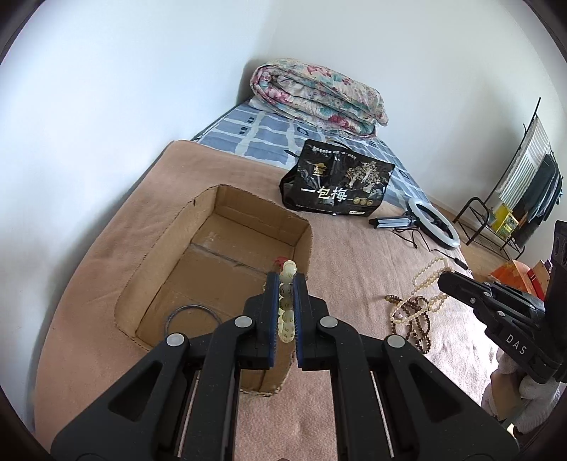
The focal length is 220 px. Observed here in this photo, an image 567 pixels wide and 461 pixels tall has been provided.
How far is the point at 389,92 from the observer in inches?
49.89

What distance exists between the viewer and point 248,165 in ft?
1.678

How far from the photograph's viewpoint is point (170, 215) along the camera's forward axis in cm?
33.3

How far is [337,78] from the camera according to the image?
878 mm

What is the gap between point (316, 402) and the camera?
19.5cm

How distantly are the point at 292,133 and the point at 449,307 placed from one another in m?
0.814

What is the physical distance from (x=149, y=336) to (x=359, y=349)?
0.229 metres

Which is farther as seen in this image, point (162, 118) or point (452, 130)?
point (452, 130)

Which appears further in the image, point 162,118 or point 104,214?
point 162,118

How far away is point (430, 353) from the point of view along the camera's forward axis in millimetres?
279

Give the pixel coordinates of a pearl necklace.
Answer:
(425,284)

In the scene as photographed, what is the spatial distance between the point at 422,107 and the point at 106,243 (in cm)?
195.5

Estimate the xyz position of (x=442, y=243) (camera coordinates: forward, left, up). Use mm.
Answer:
(559, -500, -62)

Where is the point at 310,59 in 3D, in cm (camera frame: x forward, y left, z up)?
(117.5, -17.6, 111.7)

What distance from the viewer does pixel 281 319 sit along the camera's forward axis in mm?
124

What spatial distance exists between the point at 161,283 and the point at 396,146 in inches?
71.96

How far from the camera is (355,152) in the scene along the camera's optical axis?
0.400m
